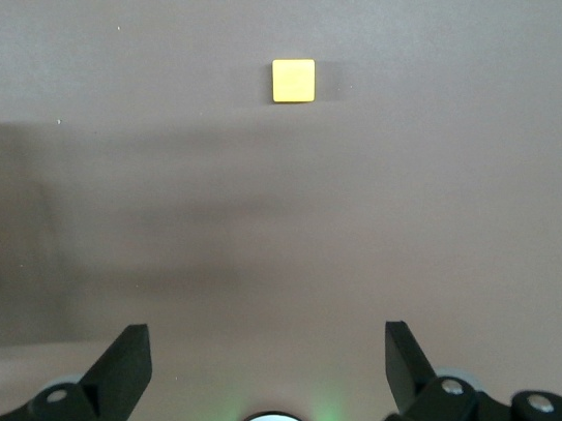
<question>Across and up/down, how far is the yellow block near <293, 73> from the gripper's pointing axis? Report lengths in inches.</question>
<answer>Right: 0.5 in and up: 6.1 in.</answer>
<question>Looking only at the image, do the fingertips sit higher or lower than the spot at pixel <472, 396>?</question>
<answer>Higher.</answer>
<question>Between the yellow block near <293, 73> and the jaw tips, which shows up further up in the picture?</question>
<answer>The yellow block near <293, 73>.</answer>
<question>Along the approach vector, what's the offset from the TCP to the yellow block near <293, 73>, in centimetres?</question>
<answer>About 34.5 cm.</answer>
